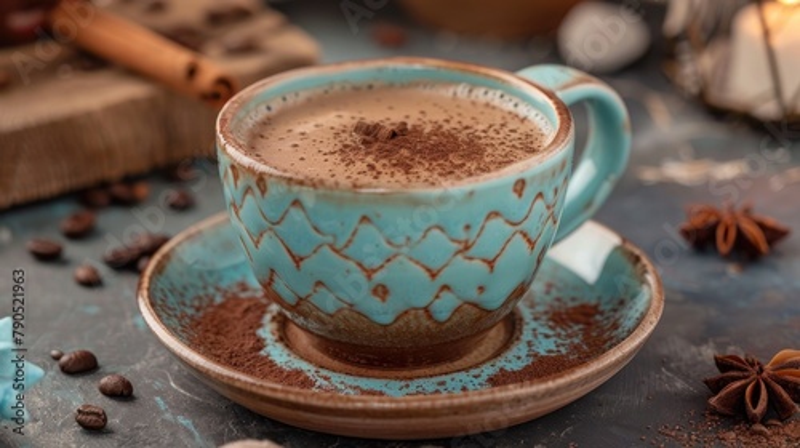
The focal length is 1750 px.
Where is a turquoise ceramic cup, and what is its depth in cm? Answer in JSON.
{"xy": [416, 231], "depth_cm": 45.1}
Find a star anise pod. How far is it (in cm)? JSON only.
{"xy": [732, 231], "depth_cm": 57.7}
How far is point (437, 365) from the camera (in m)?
0.485
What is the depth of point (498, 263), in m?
0.467
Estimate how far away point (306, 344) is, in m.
0.497
